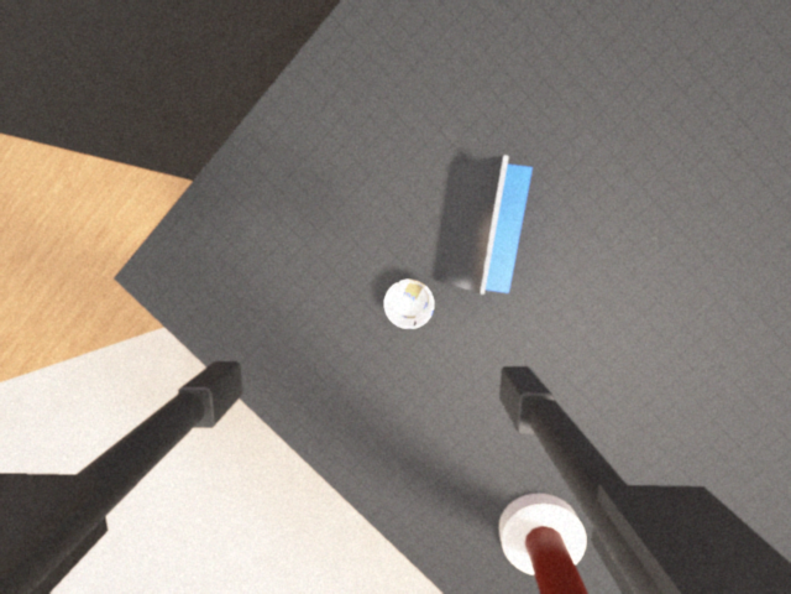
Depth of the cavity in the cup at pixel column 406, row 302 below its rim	2.9 centimetres
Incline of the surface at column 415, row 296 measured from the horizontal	0°
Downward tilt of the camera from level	80°
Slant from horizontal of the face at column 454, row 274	56°
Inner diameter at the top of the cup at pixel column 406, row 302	4.5 centimetres
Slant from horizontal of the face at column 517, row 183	0°
